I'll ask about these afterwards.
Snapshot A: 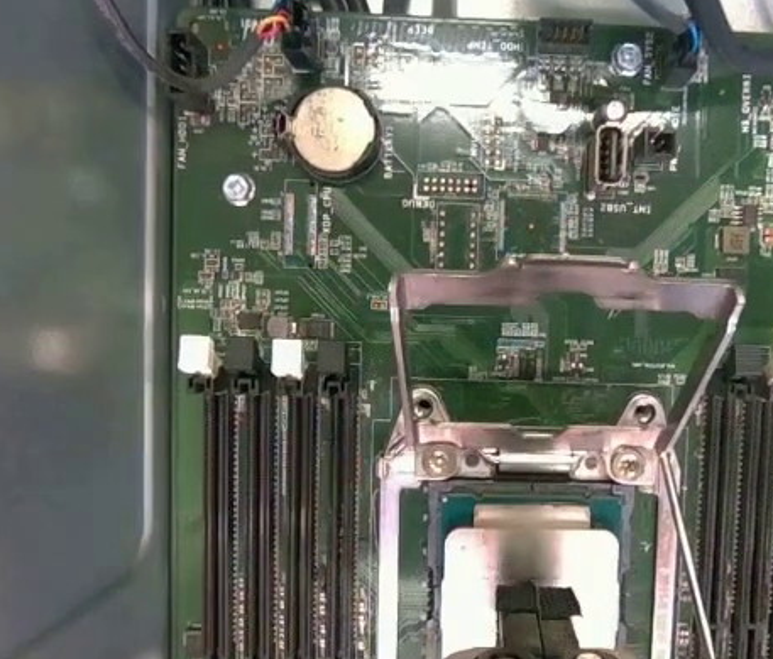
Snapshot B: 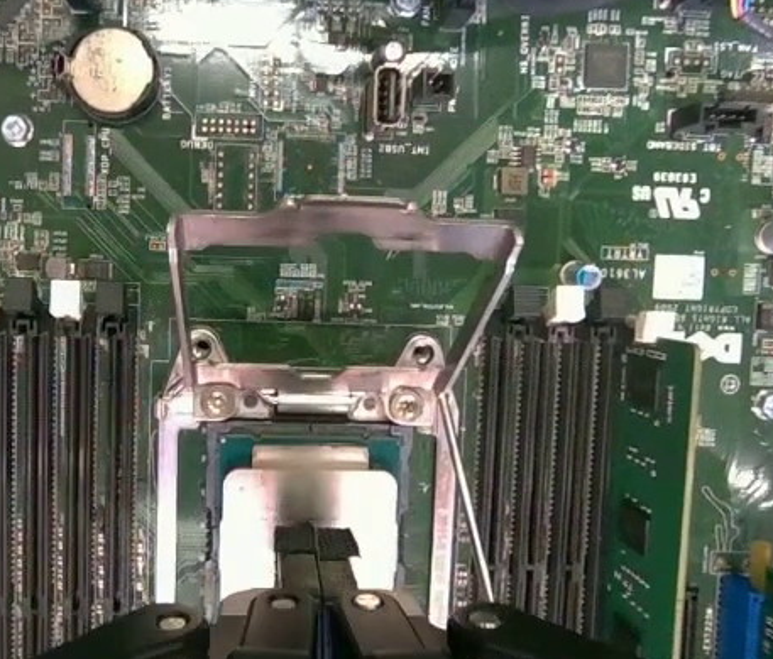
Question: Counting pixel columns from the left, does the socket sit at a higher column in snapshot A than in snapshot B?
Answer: Yes.

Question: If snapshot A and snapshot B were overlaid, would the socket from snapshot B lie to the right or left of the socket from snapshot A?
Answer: Left.

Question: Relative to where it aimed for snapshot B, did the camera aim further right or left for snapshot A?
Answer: Left.

